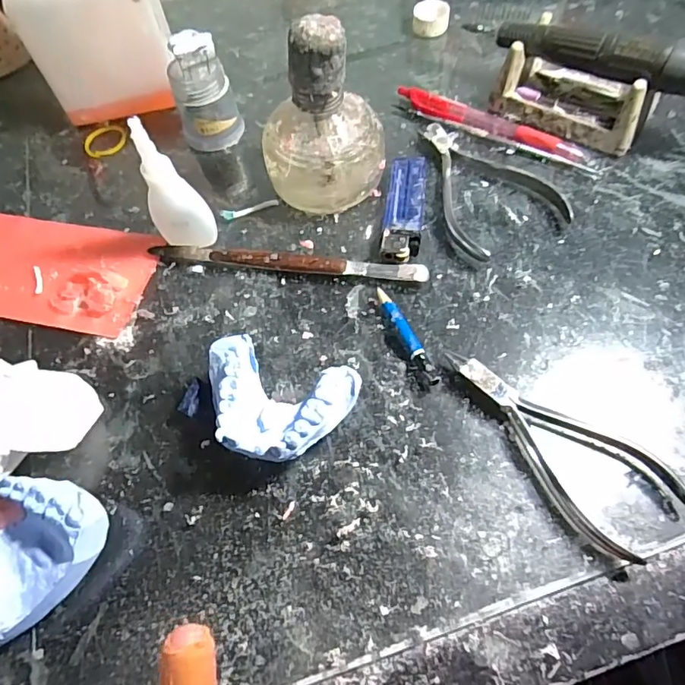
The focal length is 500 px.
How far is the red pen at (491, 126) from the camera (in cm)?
34.9
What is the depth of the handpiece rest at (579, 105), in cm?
34.1
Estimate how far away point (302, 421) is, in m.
0.232
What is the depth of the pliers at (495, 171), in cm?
32.5
